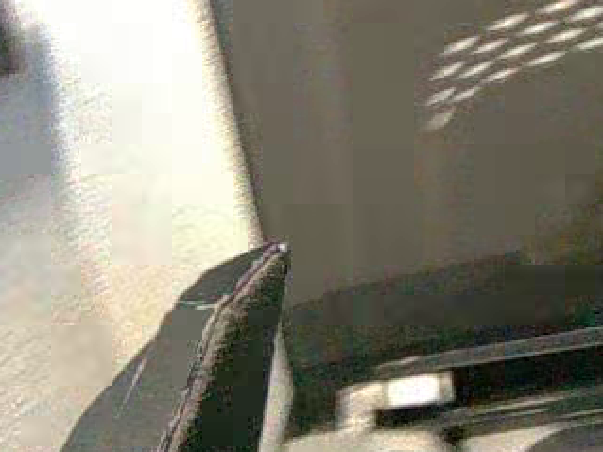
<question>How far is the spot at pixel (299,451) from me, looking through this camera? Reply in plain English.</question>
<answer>The distance between the camera and the spot at pixel (299,451) comes out to 337 millimeters.</answer>
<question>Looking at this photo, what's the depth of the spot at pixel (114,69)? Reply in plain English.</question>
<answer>The spot at pixel (114,69) appears at a camera distance of 523 millimeters.</answer>
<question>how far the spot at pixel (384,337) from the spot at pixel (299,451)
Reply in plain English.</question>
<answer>Between the spot at pixel (384,337) and the spot at pixel (299,451), the distance is 60 millimeters.</answer>
